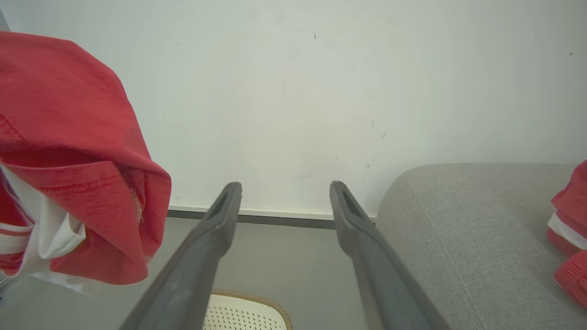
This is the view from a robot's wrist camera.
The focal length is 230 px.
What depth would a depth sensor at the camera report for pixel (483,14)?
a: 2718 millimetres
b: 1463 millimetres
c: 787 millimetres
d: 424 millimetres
d
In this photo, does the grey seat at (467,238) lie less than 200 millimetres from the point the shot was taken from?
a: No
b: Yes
a
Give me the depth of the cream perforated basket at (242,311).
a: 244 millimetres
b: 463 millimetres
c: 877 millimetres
b
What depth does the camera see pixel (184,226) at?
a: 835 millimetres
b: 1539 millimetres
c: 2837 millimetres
a
